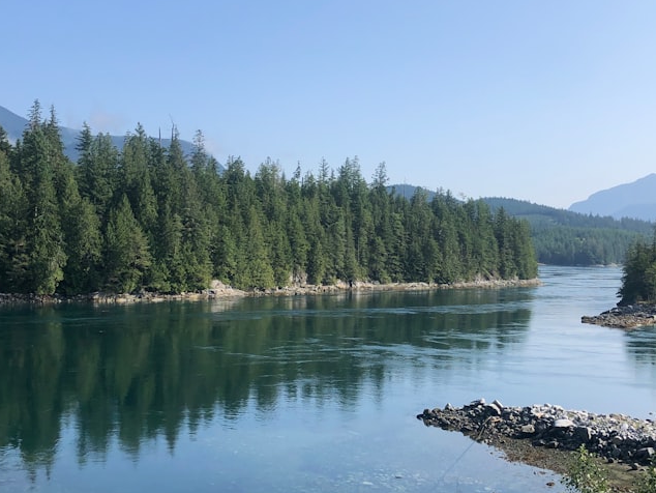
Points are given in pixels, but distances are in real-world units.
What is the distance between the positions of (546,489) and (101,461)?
1467cm

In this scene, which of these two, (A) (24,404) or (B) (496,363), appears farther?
(B) (496,363)

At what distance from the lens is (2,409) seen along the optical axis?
31.6 metres

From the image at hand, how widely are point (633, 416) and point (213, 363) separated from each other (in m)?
24.2

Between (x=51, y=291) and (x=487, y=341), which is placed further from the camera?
(x=51, y=291)

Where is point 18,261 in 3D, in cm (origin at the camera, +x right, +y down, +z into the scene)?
(-3399, 171, 8083)

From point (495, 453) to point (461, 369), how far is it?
17147mm

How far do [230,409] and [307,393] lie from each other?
15.3 feet

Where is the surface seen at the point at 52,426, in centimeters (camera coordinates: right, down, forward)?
(-1100, 721, 2919)

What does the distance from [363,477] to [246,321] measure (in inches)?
1773

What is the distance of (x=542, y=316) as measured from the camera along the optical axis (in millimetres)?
76990

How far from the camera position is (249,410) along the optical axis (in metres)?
32.2

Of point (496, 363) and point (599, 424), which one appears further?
point (496, 363)

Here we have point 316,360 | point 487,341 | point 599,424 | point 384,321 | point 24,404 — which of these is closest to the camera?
point 599,424

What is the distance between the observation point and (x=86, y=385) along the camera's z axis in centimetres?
3687

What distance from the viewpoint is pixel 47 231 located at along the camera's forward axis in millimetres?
81027

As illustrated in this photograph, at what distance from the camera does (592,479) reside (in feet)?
44.9

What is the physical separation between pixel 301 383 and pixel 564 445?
15528 mm

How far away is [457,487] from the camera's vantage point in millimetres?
21743

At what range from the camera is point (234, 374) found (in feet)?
131

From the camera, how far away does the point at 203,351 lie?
4804cm

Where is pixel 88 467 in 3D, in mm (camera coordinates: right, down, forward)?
(-7821, 7260, 23819)

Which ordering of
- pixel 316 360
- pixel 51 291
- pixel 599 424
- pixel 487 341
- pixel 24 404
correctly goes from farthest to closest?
pixel 51 291
pixel 487 341
pixel 316 360
pixel 24 404
pixel 599 424
